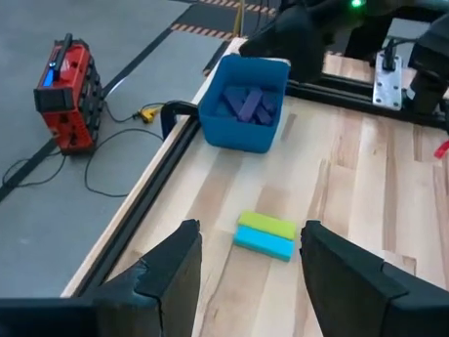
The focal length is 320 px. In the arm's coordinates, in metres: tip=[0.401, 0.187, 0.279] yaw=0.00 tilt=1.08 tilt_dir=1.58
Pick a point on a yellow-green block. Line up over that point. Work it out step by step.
Yellow-green block: pixel (266, 225)
Going straight down, the gripper lands: below the image
Offset right in the image ≈ 0.043 m
Offset up in the image ≈ 0.178 m
Image right, in the arm's axes = (cos(yaw), sin(yaw)) = (cos(0.00), sin(0.00)) = (1.000, 0.000)
Image up, in the arm's axes = (-sin(yaw), cos(yaw)) = (0.000, 1.000)
Move = offset right · image right + offset up · image up = 0.043 · (1.000, 0.000) + 0.178 · (0.000, 1.000) = (0.043, 0.178) m
Target = tip + move = (0.401, 0.187) + (0.043, 0.178) = (0.444, 0.365) m
Distance to move = √(0.043² + 0.178²) = 0.183 m
Lined up before moving (within 0.02 m)? 0.183 ≥ 0.02, so no
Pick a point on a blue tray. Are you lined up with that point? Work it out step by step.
Blue tray: pixel (228, 131)
Going straight down, the gripper lands: below the image
Offset right in the image ≈ -0.007 m
Offset up in the image ≈ 0.327 m
Image right, in the arm's axes = (cos(yaw), sin(yaw)) = (cos(0.00), sin(0.00)) = (1.000, 0.000)
Image up, in the arm's axes = (-sin(yaw), cos(yaw)) = (0.000, 1.000)
Move = offset right · image right + offset up · image up = -0.007 · (1.000, 0.000) + 0.327 · (0.000, 1.000) = (-0.007, 0.327) m
Target = tip + move = (0.401, 0.187) + (-0.007, 0.327) = (0.394, 0.514) m
Distance to move = √((-0.007)² + 0.327²) = 0.327 m
Lined up (within 0.02 m)? 0.327 ≥ 0.02, so no
